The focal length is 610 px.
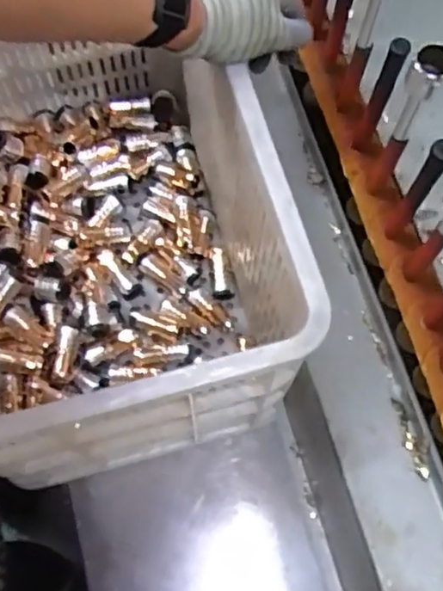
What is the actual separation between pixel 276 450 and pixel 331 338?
0.196 metres

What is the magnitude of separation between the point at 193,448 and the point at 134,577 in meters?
0.171

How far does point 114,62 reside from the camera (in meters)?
0.847

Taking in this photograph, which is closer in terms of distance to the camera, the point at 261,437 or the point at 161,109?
the point at 261,437

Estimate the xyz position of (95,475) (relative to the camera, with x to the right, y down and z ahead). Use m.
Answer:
(-0.155, 0.220, 0.726)

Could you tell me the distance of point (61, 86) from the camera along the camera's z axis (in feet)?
2.792

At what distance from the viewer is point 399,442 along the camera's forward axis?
1.890 feet

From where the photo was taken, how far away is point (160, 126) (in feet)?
2.874

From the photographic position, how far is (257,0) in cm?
55.7

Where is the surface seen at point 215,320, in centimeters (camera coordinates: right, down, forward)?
(-0.8, 3.3, 77.3)

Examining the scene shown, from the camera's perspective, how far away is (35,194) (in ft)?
2.648

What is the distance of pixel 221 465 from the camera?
2.451 feet

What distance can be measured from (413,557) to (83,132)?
2.142 ft

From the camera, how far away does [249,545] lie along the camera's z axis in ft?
3.162

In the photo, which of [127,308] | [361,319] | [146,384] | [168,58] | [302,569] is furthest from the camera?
[168,58]

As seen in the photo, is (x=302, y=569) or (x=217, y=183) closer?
(x=302, y=569)

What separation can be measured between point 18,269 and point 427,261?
472 mm

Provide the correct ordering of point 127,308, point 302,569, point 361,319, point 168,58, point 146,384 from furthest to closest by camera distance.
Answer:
1. point 168,58
2. point 127,308
3. point 302,569
4. point 361,319
5. point 146,384

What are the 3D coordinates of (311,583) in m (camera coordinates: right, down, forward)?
(0.107, 0.339, 0.693)

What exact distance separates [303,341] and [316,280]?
0.173 feet

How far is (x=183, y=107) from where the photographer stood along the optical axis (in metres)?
0.918

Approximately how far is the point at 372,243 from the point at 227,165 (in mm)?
302
